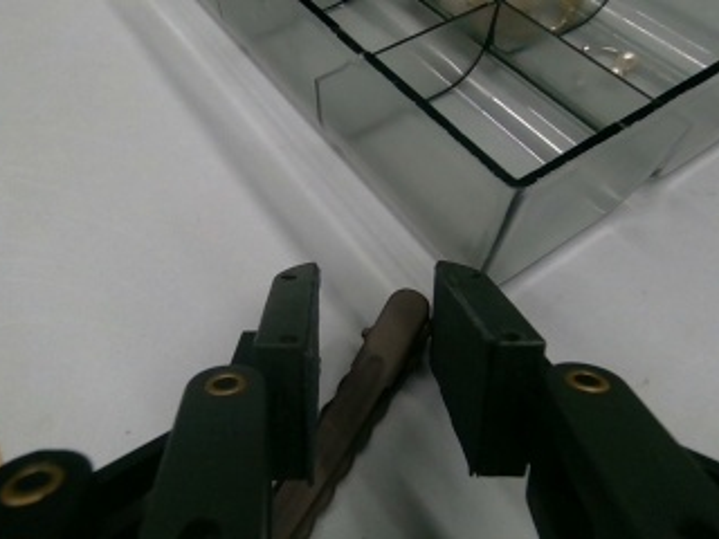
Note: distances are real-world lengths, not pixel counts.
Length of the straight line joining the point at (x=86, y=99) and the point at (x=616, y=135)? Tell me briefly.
15.0 cm or so.
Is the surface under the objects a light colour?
Yes, it is whitish.
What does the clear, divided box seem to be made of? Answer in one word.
Plastic
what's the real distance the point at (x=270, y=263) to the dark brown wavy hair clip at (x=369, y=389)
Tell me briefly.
Around 4.1 cm.
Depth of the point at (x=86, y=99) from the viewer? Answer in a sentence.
That's 15.1 cm.
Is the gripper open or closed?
The gripper is open, with a gap between its two jaws.
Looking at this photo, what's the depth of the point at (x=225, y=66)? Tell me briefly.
16.1 cm, roughly.
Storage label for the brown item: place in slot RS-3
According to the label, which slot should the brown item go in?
The brown item should go in slot RS-3.
